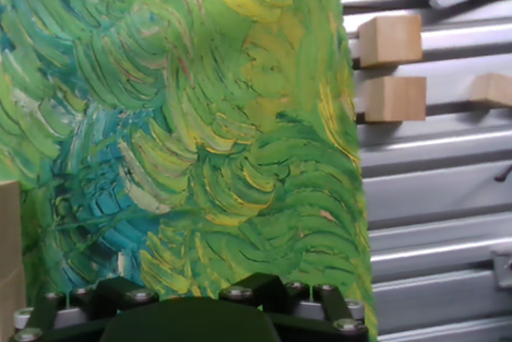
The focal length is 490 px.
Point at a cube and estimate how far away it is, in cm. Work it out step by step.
Pixel: (394, 93)
Endpoints: (395, 77), (395, 121)
Size in the image = 121 - 77 = 44 px
True size ≈ 3.0 cm
Distance = focal length · true size / size in the image = 490 · 3.0 / 44 = 33.4 cm
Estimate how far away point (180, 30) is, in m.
0.344
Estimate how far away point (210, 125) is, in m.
0.350
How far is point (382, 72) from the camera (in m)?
0.358
